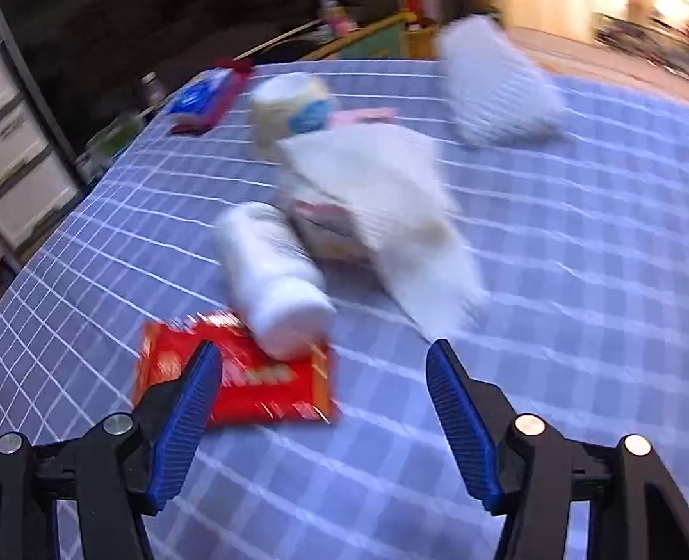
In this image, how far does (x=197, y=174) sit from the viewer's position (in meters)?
0.340

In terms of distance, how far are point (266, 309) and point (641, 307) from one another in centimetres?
20.1

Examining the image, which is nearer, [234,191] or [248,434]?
[248,434]

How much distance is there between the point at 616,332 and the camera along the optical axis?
0.170 m

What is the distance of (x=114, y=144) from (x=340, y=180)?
51.45 inches

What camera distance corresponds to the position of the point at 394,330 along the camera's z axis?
0.665 feet

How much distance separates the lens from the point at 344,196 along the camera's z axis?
202mm

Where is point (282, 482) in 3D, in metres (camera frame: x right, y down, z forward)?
(-0.027, 0.094, 0.163)

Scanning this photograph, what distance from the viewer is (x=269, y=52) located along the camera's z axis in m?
1.547

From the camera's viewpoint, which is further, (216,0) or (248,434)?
(216,0)

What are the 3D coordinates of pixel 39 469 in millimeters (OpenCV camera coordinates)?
(-63, 42, 57)

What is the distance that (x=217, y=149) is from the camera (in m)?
0.360

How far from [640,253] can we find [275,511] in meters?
0.246

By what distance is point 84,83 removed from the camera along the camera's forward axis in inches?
42.11

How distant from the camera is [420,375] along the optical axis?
0.606 ft

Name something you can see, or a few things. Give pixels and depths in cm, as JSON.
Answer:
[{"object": "wrapper", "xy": [256, 381], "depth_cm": 18.9}]

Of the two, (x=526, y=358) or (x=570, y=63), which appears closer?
(x=526, y=358)

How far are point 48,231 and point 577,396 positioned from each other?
4.533 ft
